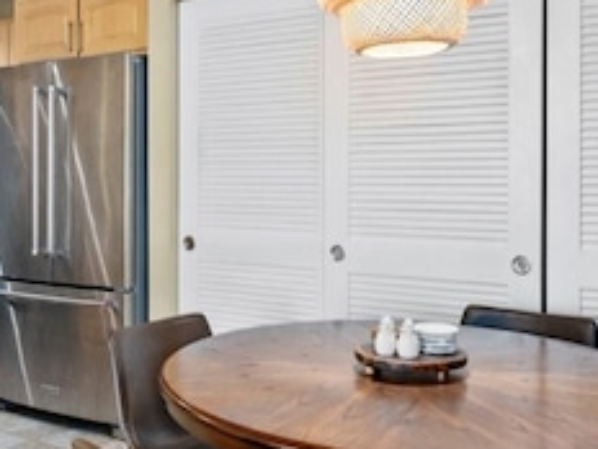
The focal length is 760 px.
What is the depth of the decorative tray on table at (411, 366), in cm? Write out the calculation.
Edges: (354, 359), (467, 364)
Real span ≈ 24.5 cm
Apparent span = √((467 − 354)² + (364 − 359)²) = 113 px
Distance from the camera = focal length × real span / apparent span = 760 × 24.5 / 113 = 164.8 cm
